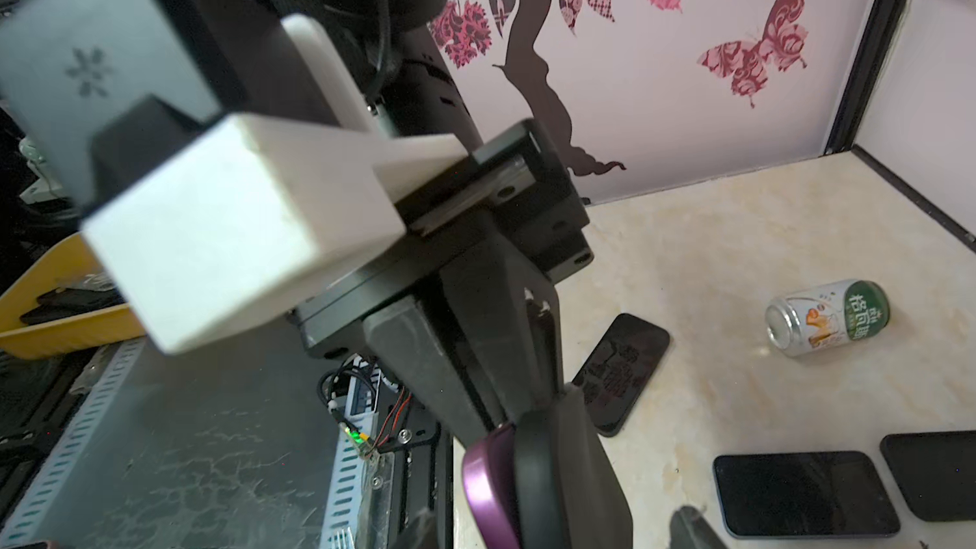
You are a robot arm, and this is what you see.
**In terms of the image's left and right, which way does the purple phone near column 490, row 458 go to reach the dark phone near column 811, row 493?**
Right

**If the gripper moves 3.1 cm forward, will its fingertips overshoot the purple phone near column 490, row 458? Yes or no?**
Yes

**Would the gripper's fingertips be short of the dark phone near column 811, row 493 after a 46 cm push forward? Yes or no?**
No

